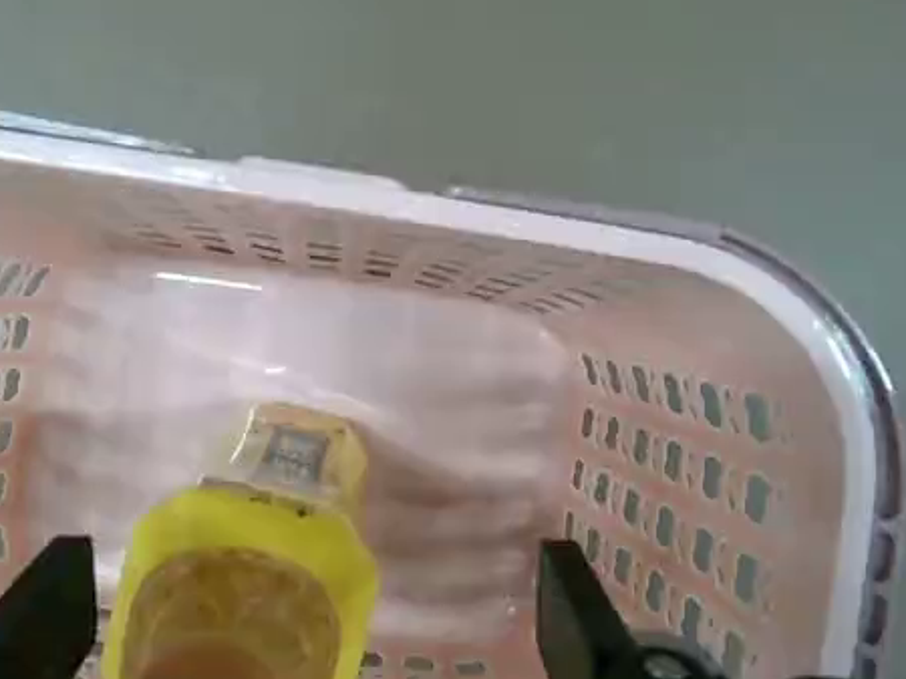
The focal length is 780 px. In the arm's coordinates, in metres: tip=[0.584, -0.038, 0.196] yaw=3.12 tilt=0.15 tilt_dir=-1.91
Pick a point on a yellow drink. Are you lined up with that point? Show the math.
Yellow drink: at (242, 613)
Where the gripper would land: (324, 506)
Error right in the image: about -0.016 m
Error up in the image: about -0.012 m
Image right, in the arm's axes = (cos(yaw), sin(yaw)) = (cos(3.12), sin(3.12)) = (-1.000, 0.022)
Image up, in the arm's axes = (-sin(yaw), cos(yaw)) = (-0.022, -1.000)
Move = error right * image right + error up * image up = -0.016 * (-1.000, 0.022) + (-0.012) * (-0.022, -1.000) = (0.016, 0.012) m
Goal = tip + move = (0.584, -0.038) + (0.016, 0.012) = (0.600, -0.026) m
Length of the move = sqrt(0.016^2 + 0.012^2) = 0.02000 m
Lined up (within 0.02 m)? 0.02000 >= 0.02, so no
